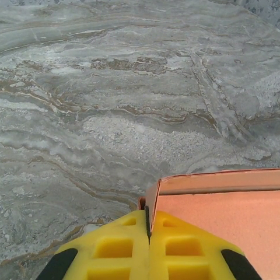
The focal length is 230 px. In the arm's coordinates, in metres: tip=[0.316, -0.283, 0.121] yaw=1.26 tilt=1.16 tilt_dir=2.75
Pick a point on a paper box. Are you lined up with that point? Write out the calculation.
Paper box: pixel (248, 215)
Spot straight below the gripper: (122, 275)
Offset right in the image ≈ 0.045 m
Offset up in the image ≈ 0.007 m
Image right, in the arm's axes = (cos(yaw), sin(yaw)) = (cos(1.26), sin(1.26)) = (0.306, 0.952)
Image up, in the arm's axes = (-sin(yaw), cos(yaw)) = (-0.952, 0.306)
Move = offset right × image right + offset up × image up = 0.045 × (0.306, 0.952) + 0.007 × (-0.952, 0.306) = (0.007, 0.045) m
Target = tip + move = (0.316, -0.283) + (0.007, 0.045) = (0.323, -0.238) m
Distance to move = √(0.007² + 0.045²) = 0.046 m
Lined up (within 0.02 m)? 0.046 ≥ 0.02, so no
